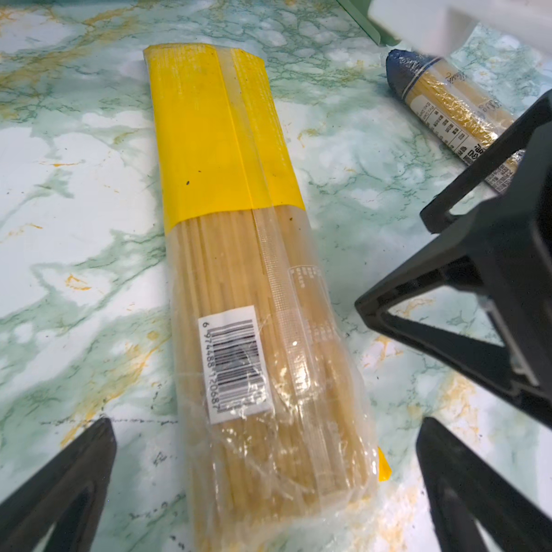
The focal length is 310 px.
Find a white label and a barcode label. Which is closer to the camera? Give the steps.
White label: pixel (455, 136), depth ~ 25.7 cm
Barcode label: pixel (234, 365), depth ~ 12.4 cm
Compare the depths: 12.4 < 25.7
Answer: barcode label
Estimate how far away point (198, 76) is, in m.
0.19
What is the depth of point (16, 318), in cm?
14.1
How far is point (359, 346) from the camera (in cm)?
17.3
